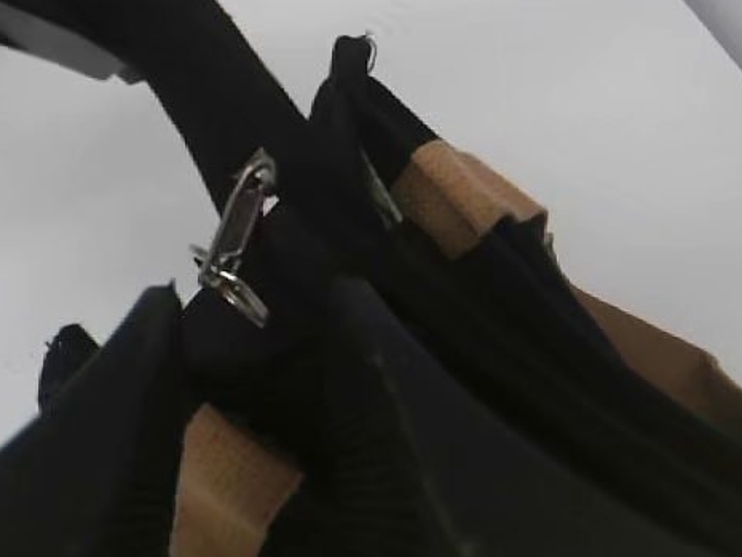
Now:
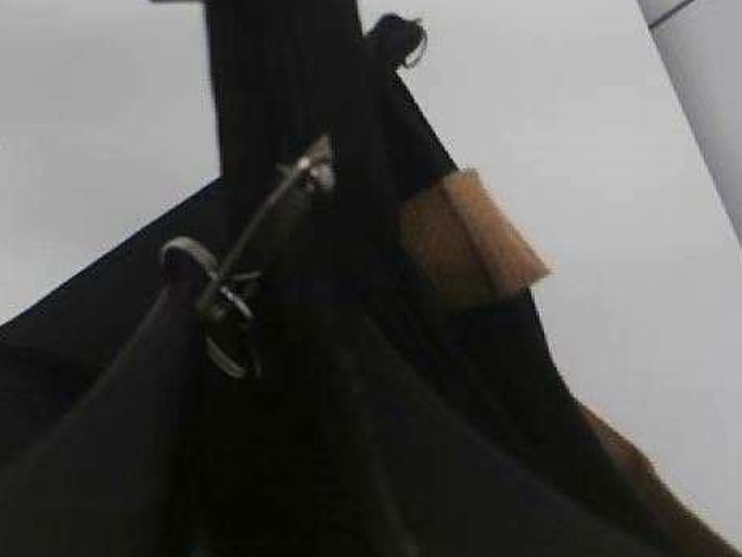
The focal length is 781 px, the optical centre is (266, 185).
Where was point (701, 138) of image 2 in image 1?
[731, 46]
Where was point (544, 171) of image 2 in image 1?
[578, 118]
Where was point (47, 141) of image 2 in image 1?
[130, 206]
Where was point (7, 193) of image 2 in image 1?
[108, 258]
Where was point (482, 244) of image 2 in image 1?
[455, 199]
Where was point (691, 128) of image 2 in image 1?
[720, 39]
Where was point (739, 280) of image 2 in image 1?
out of view
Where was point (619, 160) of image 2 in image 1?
[650, 89]
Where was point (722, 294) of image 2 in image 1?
out of view
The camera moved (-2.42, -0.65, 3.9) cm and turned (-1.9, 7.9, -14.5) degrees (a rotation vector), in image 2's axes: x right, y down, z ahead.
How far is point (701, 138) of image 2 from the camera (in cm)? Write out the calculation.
In image 1: (731, 46)
Lens distortion: small
Without the rotation = (731, 46) rotated by (1.9, -7.9, 14.5) degrees = (619, 130)
Disparity in x = 619 - 701 = -82 px
Pixels from centre = 619 - 266 = 353 px
Depth = (focal length · move right - pixels from centre · move ahead) / disparity = (781 · (-2.42) - 353 · 3.9) / (-82) = (-1890.02 - 1376.7) / (-82) = -3266.72 / (-82) = 39.8 cm
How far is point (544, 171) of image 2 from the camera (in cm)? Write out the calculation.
In image 1: (578, 118)
Lens distortion: small
Without the rotation = (578, 118) rotated by (1.9, -7.9, 14.5) degrees = (470, 159)
Disparity in x = 470 - 544 = -74 px
Pixels from centre = 470 - 266 = 204 px
Depth = (focal length · move right - pixels from centre · move ahead) / disparity = (781 · (-2.42) - 204 · 3.9) / (-74) = (-1890.02 - 795.6) / (-74) = -2685.62 / (-74) = 36.3 cm
